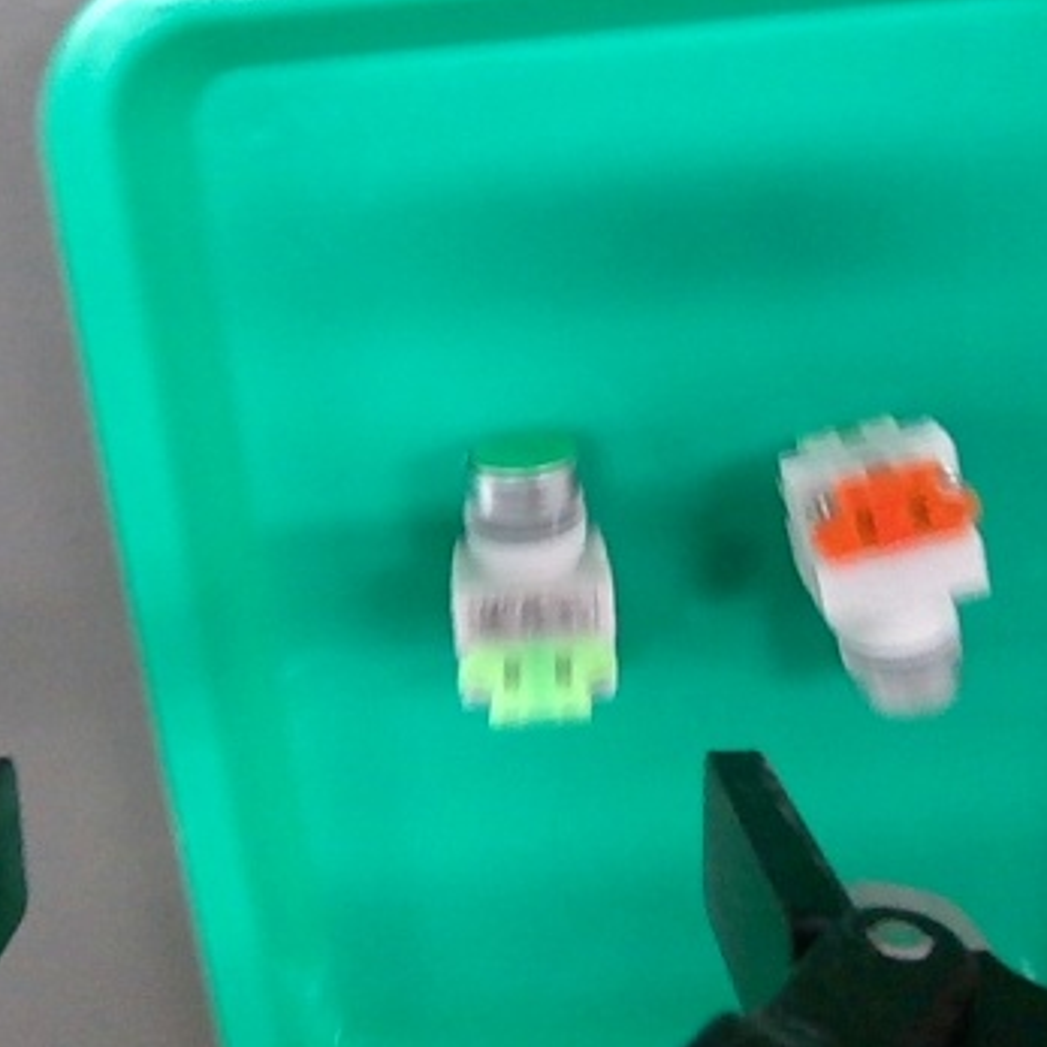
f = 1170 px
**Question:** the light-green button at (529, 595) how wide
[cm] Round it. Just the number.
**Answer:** 4

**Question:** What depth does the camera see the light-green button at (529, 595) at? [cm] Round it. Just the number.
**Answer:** 26

